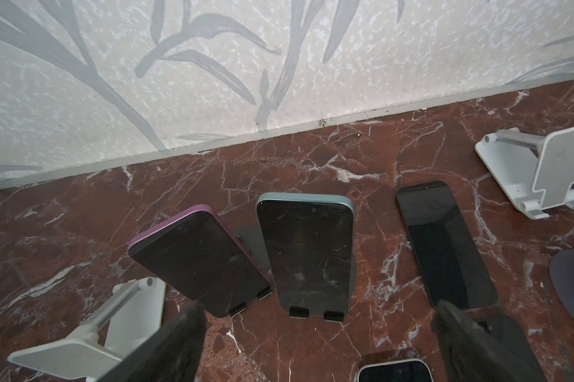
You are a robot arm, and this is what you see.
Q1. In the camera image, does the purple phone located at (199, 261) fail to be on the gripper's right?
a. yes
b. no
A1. a

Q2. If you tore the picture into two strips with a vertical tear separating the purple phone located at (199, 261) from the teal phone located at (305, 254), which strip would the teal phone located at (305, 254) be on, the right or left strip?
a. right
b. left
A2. a

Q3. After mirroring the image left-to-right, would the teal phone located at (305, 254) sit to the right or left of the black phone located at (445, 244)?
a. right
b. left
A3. a

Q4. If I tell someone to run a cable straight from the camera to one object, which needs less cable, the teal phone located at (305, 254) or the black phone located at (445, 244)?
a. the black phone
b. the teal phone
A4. b

